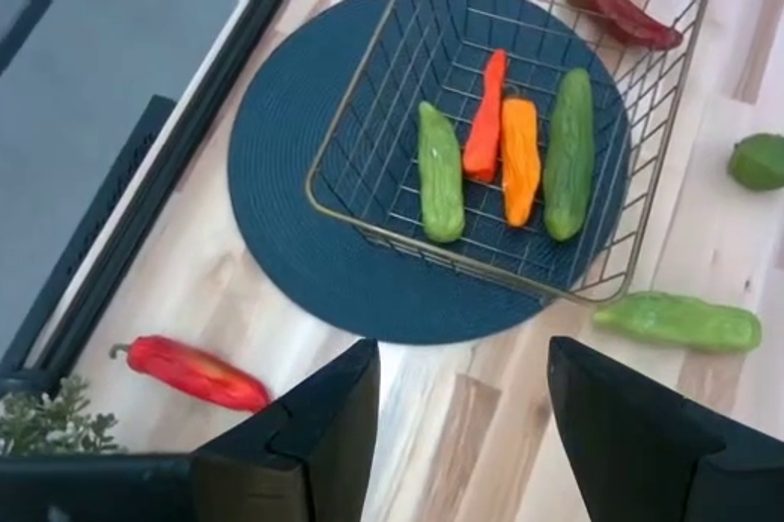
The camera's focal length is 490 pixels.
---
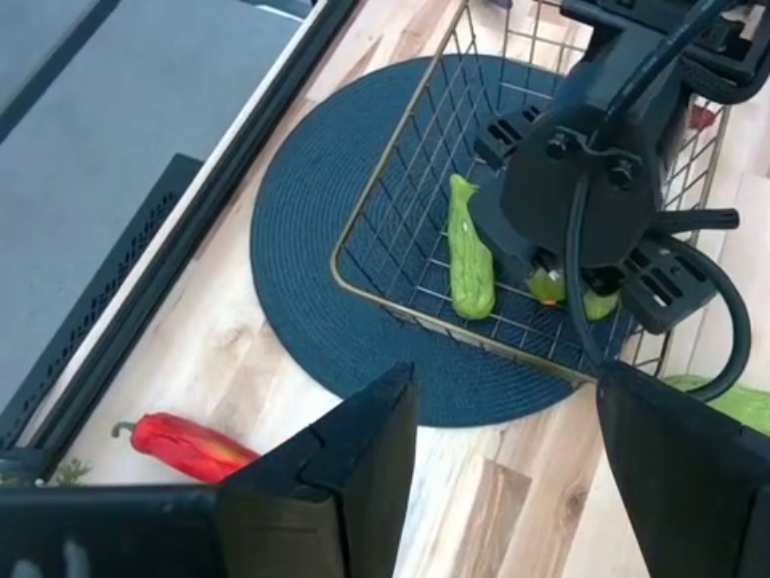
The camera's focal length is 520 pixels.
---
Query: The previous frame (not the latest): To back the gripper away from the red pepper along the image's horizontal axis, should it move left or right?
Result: right
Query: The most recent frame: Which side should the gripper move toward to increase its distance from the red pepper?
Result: right
